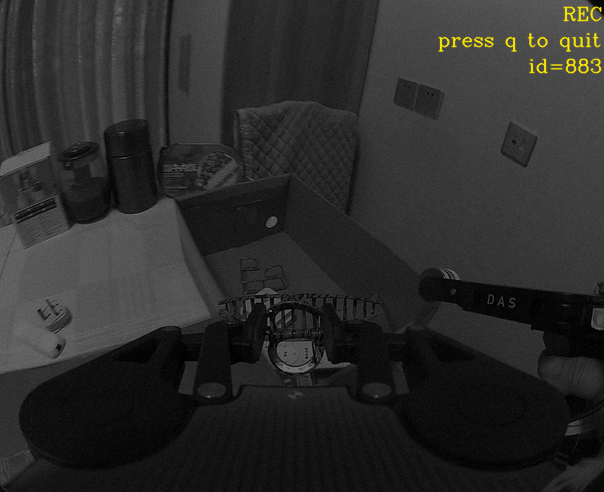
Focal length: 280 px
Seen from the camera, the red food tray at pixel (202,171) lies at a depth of 62 centimeters.
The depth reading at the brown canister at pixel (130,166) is 52 centimeters.
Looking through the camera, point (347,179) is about 96 centimeters away.
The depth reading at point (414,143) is 80 centimeters.
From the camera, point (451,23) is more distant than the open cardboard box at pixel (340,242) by 9 centimeters.
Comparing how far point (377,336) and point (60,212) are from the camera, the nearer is point (377,336).
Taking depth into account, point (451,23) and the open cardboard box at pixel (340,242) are 73 centimeters apart.
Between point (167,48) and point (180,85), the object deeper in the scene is point (167,48).
